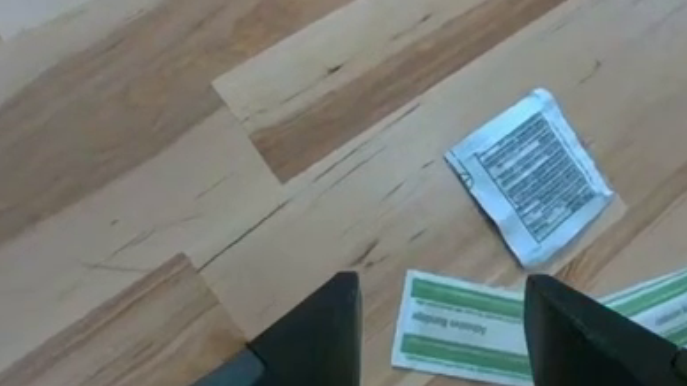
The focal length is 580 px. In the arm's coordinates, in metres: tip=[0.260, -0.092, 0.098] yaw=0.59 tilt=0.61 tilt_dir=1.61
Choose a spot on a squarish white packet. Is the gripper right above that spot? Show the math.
Squarish white packet: pixel (530, 172)
Spot straight below the gripper: (331, 301)
Offset right in the image: about 0.077 m
Offset up in the image: about 0.050 m
Image right, in the arm's axes = (cos(yaw), sin(yaw)) = (cos(0.59), sin(0.59)) = (0.831, 0.556)
Image up, in the arm's axes = (-sin(yaw), cos(yaw)) = (-0.556, 0.831)
Move = offset right * image right + offset up * image up = 0.077 * (0.831, 0.556) + 0.050 * (-0.556, 0.831) = (0.036, 0.084) m
Target = tip + move = (0.260, -0.092) + (0.036, 0.084) = (0.296, -0.008) m
Distance to move = sqrt(0.036^2 + 0.084^2) = 0.091 m
Lined up (within 0.02 m)? 0.091 >= 0.02, so no
